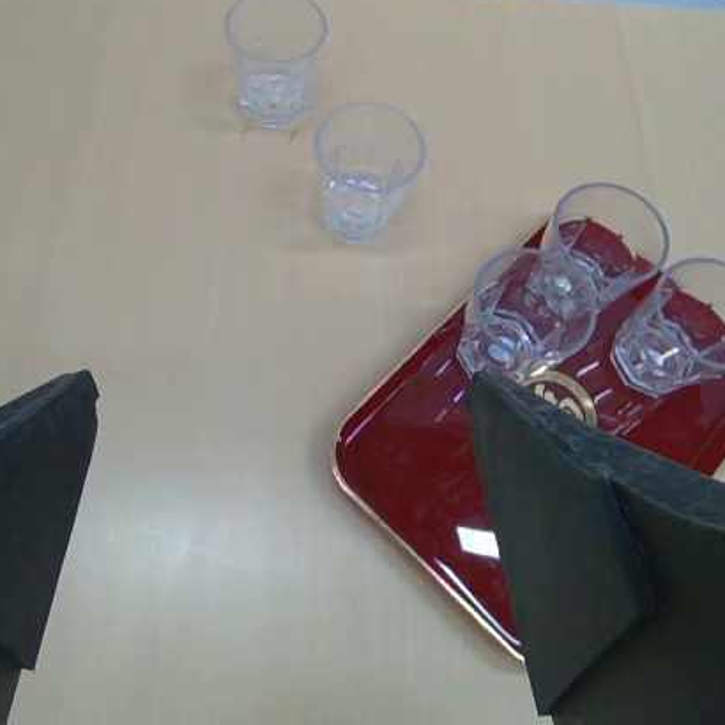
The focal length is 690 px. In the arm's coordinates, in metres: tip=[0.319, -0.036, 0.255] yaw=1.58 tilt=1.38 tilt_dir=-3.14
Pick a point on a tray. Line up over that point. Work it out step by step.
Tray: at (404, 460)
Where the gripper would land: (276, 558)
Offset right in the image ~ 0.069 m
Offset up in the image ~ 0.050 m
Image right, in the arm's axes = (cos(yaw), sin(yaw)) = (cos(1.58), sin(1.58)) = (-0.009, 1.000)
Image up, in the arm's axes = (-sin(yaw), cos(yaw)) = (-1.000, -0.009)
Move = offset right * image right + offset up * image up = 0.069 * (-0.009, 1.000) + 0.050 * (-1.000, -0.009) = (-0.051, 0.069) m
Goal = tip + move = (0.319, -0.036) + (-0.051, 0.069) = (0.268, 0.033) m
Length of the move = sqrt((-0.051)**2 + 0.069**2) = 0.086 m
Lined up to begin with (within 0.02 m)? 0.086 >= 0.02, so no
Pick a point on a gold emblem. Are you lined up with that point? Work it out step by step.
Gold emblem: at (557, 381)
Where the gripper would land: (276, 558)
Offset right in the image ~ 0.164 m
Offset up in the image ~ 0.098 m
Image right, in the arm's axes = (cos(yaw), sin(yaw)) = (cos(1.58), sin(1.58)) = (-0.009, 1.000)
Image up, in the arm's axes = (-sin(yaw), cos(yaw)) = (-1.000, -0.009)
Move = offset right * image right + offset up * image up = 0.164 * (-0.009, 1.000) + 0.098 * (-1.000, -0.009) = (-0.099, 0.163) m
Goal = tip + move = (0.319, -0.036) + (-0.099, 0.163) = (0.220, 0.127) m
Length of the move = sqrt((-0.099)**2 + 0.163**2) = 0.191 m
Lined up (within 0.02 m)? 0.191 >= 0.02, so no
